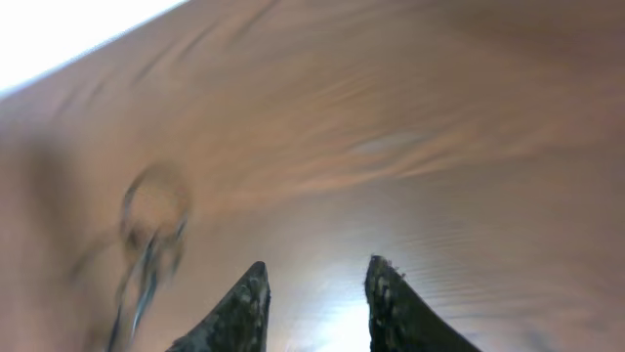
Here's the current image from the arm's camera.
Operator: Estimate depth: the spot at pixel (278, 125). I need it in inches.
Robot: It's roughly 17.2 in from the lens.
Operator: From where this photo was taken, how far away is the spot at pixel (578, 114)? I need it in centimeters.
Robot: It's roughly 31.8 cm from the lens.
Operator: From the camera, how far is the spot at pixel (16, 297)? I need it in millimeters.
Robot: I'd say 620 mm.
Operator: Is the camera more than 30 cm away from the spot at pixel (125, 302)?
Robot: yes
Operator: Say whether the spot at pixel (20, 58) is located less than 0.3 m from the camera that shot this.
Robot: no
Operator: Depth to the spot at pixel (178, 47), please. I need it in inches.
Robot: The camera is 19.9 in from the spot at pixel (178, 47).
